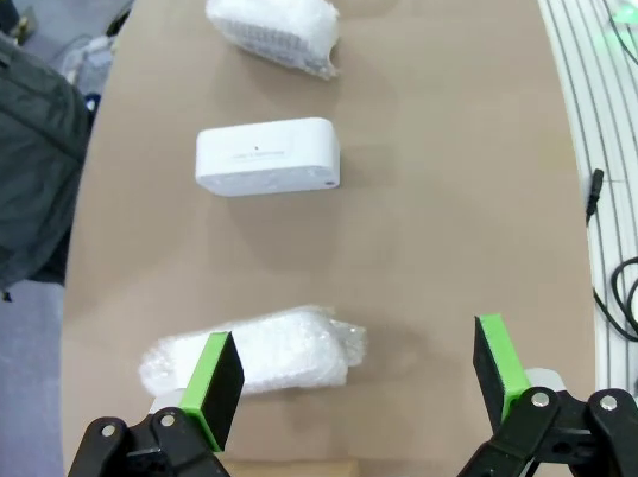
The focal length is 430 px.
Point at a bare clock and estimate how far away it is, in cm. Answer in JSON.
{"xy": [267, 156], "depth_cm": 38.0}
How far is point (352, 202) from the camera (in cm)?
43.3
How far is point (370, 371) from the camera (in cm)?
38.4
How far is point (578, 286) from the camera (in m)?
0.381
